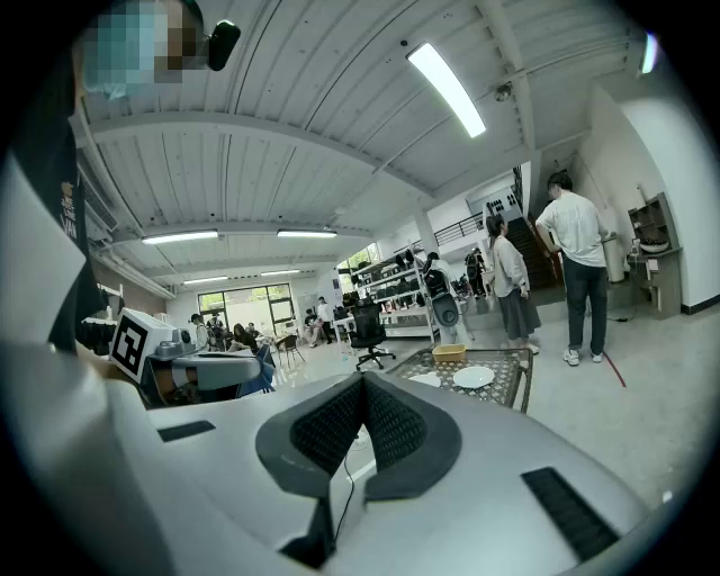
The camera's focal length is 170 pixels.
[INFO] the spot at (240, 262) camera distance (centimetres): 392.0
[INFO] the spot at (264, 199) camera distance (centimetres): 220.1
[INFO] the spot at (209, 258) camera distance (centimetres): 324.1
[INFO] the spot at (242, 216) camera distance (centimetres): 237.2
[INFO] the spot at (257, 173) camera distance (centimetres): 168.8
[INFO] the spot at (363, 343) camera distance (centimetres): 248.8
